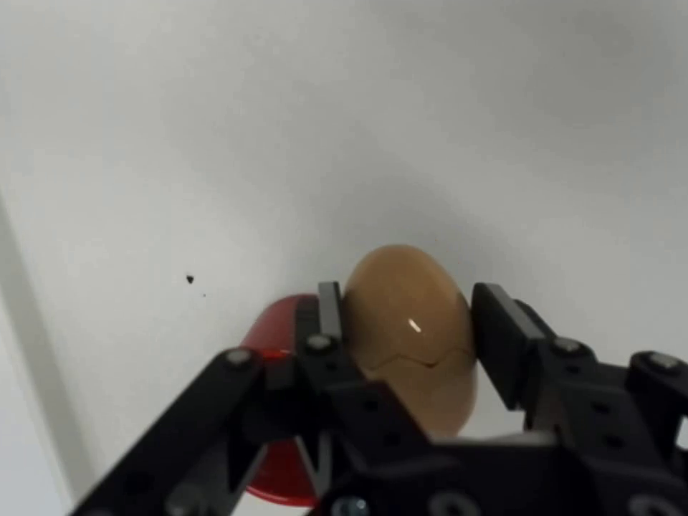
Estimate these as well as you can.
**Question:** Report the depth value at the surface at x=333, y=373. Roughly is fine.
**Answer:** 12 cm

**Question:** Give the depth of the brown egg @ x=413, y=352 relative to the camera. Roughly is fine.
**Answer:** 16 cm

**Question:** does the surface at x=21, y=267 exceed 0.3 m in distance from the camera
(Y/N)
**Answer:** Y

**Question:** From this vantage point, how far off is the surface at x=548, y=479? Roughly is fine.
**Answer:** 9 cm

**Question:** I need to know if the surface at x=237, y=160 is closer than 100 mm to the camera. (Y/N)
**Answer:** N

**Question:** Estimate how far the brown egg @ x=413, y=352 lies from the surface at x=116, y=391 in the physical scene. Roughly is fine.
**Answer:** 32 cm

